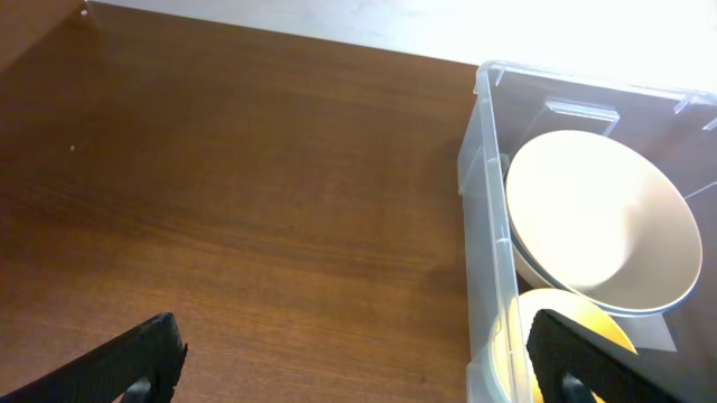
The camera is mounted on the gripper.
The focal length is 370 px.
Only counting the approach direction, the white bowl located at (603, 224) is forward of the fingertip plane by 0.297 metres.
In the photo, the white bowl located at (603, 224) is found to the right of the gripper.
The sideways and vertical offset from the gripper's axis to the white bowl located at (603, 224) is 0.285 metres to the right and 0.137 metres down.
